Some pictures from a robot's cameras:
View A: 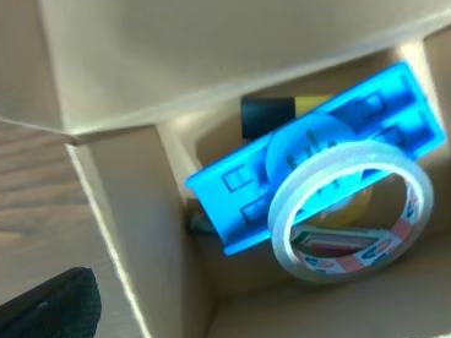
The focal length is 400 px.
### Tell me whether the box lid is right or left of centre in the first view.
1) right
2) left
2) left

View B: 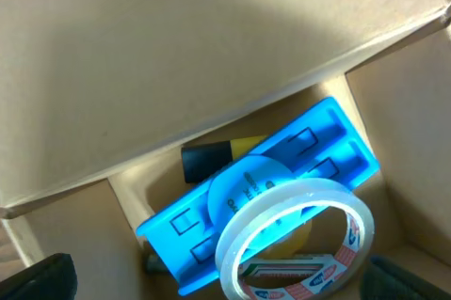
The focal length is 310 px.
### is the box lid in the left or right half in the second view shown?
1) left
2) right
1) left

